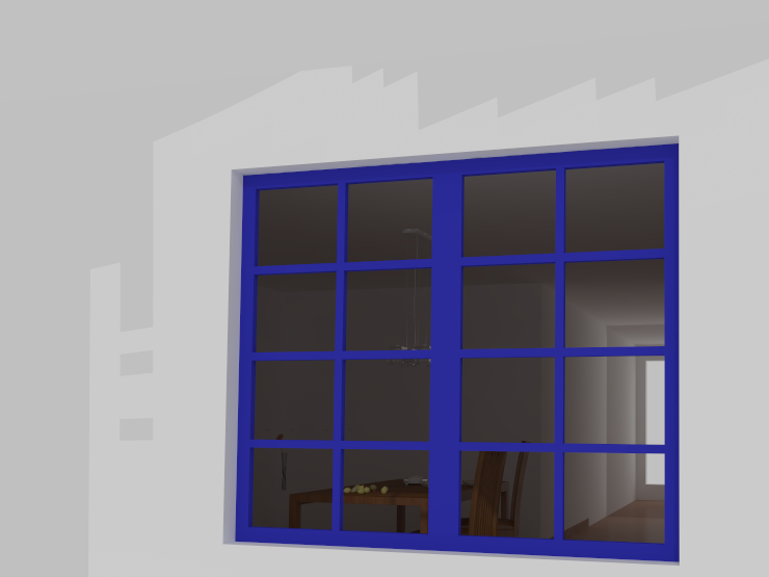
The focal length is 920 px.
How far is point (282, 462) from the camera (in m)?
5.96
